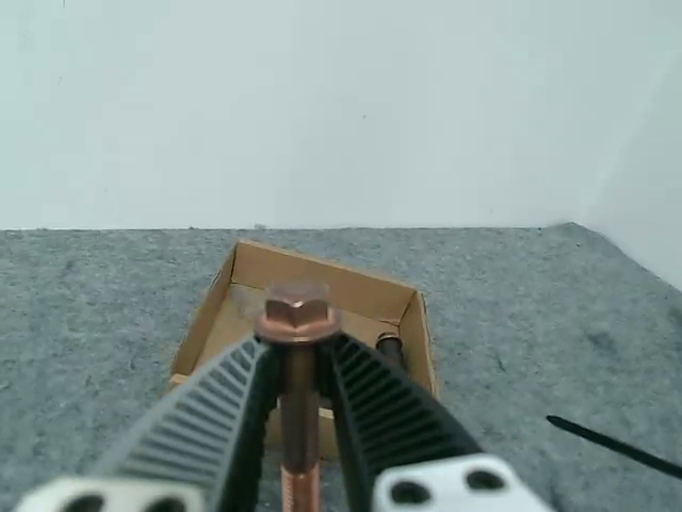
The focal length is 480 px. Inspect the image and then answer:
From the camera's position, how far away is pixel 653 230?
76.6cm

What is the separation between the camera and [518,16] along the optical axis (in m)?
0.58

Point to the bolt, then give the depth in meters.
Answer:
(295, 316), 0.115 meters

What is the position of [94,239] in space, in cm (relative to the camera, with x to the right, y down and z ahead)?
(-25.9, -1.6, 52.7)

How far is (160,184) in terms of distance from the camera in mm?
559

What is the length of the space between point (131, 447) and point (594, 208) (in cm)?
91.8

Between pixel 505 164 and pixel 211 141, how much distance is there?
0.42m

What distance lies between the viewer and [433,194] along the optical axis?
27.74 inches

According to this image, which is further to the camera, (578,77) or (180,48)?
(578,77)

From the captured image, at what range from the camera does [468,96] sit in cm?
61.0

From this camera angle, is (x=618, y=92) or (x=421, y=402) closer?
(x=421, y=402)

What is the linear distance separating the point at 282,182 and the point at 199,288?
0.589ft

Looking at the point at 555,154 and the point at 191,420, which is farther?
the point at 555,154

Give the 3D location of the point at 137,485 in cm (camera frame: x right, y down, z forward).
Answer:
(-2.8, 3.3, 6.9)

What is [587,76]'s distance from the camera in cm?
65.7

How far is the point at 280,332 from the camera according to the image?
11.6 centimetres

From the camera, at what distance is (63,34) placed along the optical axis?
443mm

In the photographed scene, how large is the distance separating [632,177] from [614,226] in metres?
0.09
